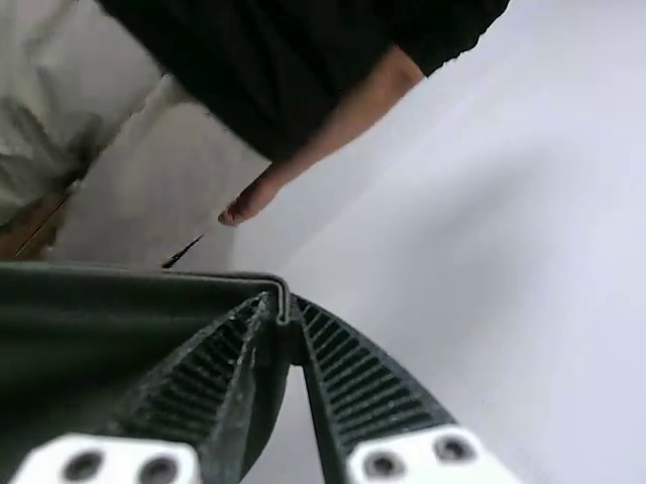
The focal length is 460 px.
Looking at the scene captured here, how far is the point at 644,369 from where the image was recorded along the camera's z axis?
1.229ft
